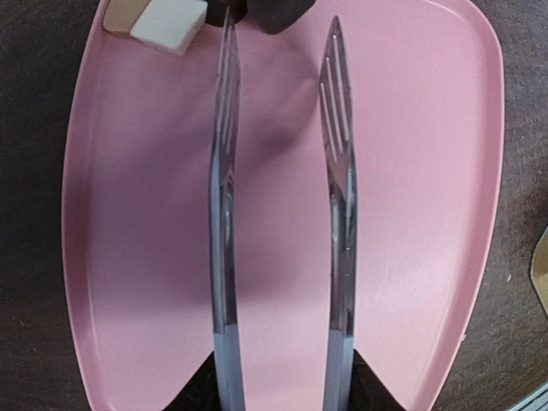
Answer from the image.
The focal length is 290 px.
Looking at this photo, what's the depth of pixel (377,18)?

12.1 cm.

How far does the camera sit from pixel (315,95)?

12.5 cm.

How far does the camera sit from pixel (514,155)?

13.8 cm.

Distance of pixel (71,399) from the lens?

14.2 cm.

